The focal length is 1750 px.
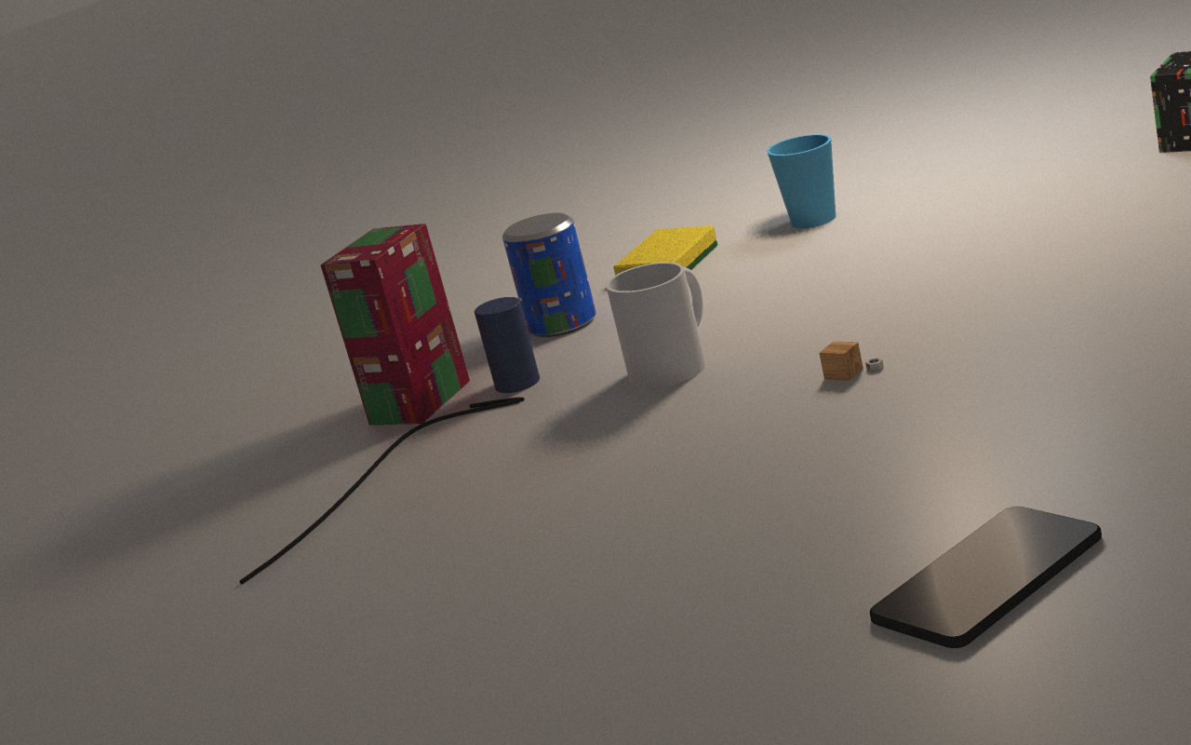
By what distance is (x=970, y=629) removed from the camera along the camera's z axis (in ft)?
3.526

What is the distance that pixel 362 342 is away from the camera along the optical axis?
1624 millimetres

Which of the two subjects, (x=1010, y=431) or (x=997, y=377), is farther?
(x=997, y=377)

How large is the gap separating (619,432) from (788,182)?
0.499 meters

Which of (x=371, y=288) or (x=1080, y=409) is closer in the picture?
(x=1080, y=409)

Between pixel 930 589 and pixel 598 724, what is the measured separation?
232mm

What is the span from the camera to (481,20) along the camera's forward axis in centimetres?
377.0

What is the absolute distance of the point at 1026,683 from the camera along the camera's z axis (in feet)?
3.354

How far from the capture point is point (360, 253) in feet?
5.275

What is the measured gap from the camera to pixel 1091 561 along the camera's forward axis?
3.711 ft

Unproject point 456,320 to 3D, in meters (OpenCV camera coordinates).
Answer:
(-0.151, -0.056, 1.898)

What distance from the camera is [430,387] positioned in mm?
1649

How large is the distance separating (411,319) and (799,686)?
671mm

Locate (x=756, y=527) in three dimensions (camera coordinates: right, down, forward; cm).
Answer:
(11.9, 11.4, 128.4)

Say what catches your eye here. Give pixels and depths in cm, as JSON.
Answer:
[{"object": "box", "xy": [395, 324], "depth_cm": 160.3}, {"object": "cylinder", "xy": [507, 345], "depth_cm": 163.8}]

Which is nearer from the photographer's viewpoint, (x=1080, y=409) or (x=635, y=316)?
(x=1080, y=409)

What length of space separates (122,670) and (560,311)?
24.48 inches

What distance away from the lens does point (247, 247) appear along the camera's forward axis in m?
2.414
